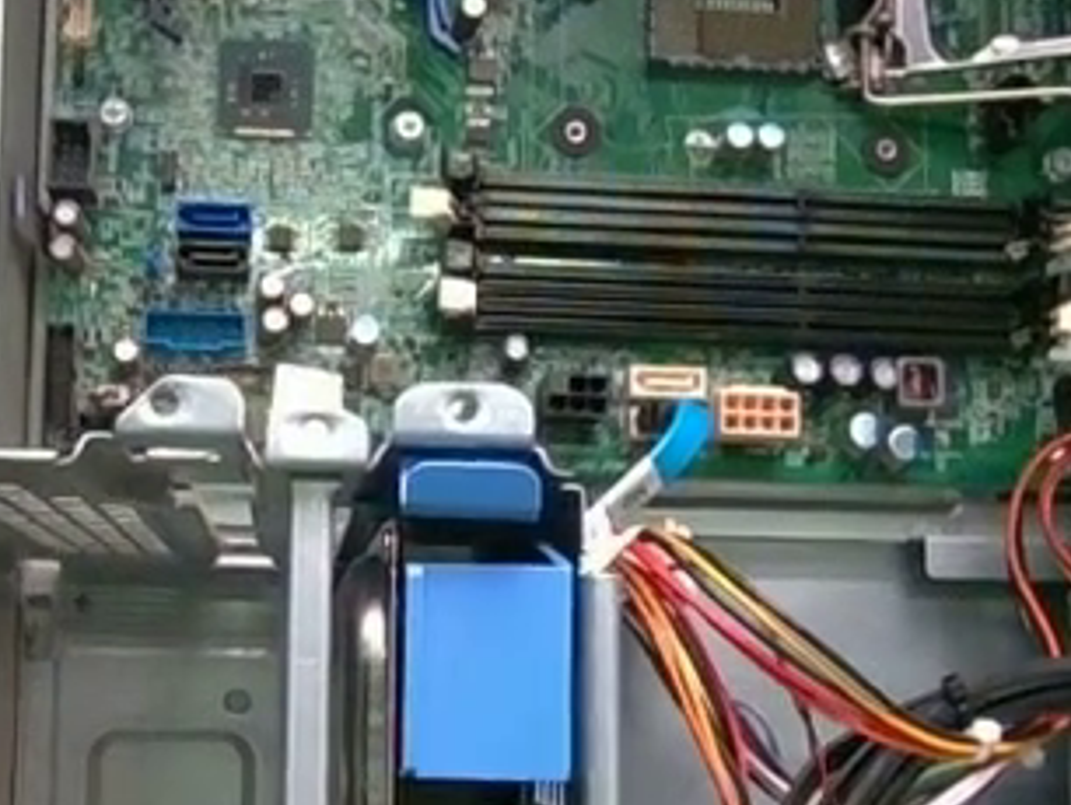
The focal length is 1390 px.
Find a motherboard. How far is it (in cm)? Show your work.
Pixel: (463, 19)
Opposite edges: (50, 99), (1062, 99)
Size in pixels = 1062 - 50 = 1012 px
Actual size ~ 24.2 cm
Depth = focal length * actual size / size in pixels = 1390 * 24.2 / 1012 = 33.2 cm
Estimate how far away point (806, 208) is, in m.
0.328
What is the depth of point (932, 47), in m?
0.333
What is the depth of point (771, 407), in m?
0.319
